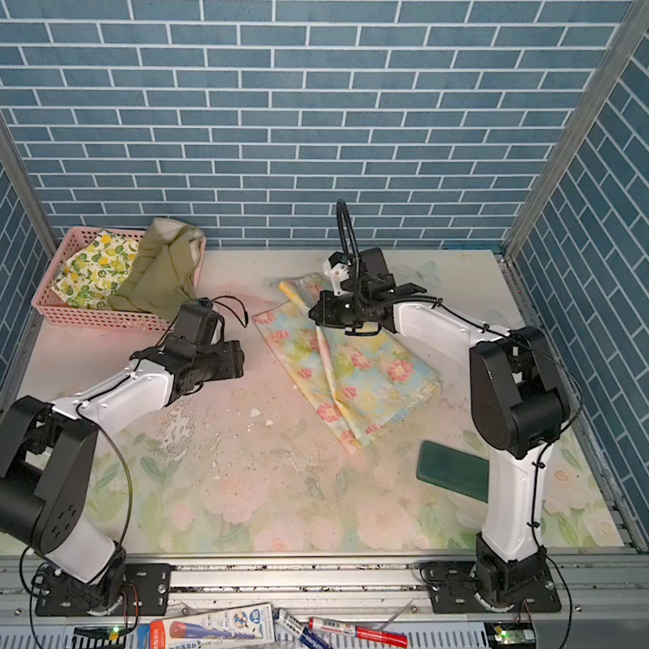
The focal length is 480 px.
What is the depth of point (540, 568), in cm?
66.4
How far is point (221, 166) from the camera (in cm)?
108.5
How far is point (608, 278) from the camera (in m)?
0.925
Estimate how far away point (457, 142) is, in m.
1.043
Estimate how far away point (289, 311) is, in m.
1.105
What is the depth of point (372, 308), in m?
0.755
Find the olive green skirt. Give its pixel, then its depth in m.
(162, 278), 1.075 m
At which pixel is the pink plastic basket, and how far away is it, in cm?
(125, 278), 114.7 cm
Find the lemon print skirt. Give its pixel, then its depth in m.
(83, 270), 1.147 m
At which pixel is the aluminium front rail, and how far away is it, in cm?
(638, 619), 77.6 cm
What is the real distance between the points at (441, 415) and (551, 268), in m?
0.466
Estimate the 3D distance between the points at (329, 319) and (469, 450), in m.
0.363
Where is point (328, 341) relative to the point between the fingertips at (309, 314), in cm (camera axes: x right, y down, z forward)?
3.9, 5.8, 0.6
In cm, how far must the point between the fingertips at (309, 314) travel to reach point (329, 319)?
10.6
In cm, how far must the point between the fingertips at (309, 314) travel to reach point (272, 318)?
12.8
